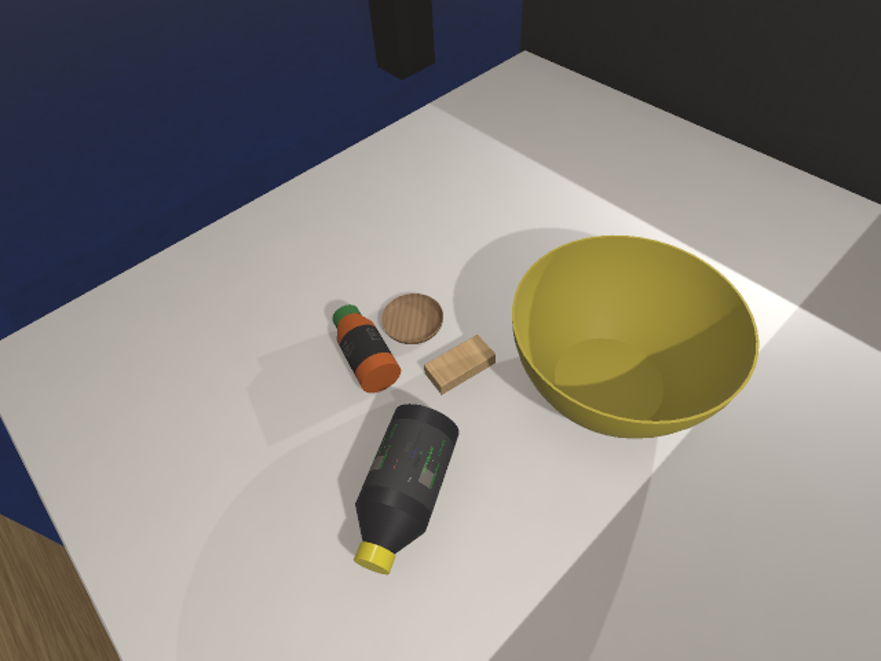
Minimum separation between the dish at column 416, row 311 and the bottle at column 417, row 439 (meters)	0.10
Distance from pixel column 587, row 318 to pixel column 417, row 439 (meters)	0.23
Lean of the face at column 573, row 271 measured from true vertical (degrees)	19
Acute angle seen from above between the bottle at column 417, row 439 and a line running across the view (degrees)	72
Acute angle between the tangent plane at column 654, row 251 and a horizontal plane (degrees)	83
